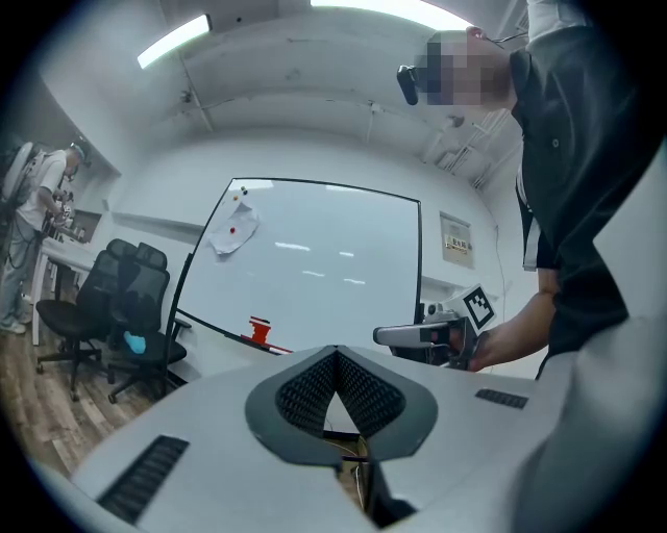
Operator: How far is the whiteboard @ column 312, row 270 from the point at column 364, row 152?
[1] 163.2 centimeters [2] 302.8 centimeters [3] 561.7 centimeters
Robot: [1]
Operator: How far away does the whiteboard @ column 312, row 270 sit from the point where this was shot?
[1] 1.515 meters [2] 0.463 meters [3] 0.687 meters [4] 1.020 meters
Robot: [3]
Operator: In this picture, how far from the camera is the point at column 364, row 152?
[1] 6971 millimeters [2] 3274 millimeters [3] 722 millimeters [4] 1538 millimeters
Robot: [4]
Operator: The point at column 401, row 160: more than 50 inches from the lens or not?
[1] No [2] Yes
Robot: [2]
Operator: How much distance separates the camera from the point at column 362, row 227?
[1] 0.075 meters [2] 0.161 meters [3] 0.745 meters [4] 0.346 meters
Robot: [3]
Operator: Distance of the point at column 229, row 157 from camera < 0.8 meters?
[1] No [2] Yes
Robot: [1]
